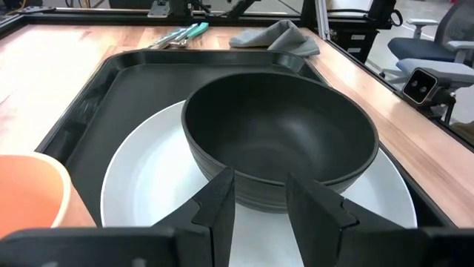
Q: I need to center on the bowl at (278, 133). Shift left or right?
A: right
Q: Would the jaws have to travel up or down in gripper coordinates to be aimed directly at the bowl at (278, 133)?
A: down
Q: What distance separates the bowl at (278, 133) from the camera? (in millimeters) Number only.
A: 252
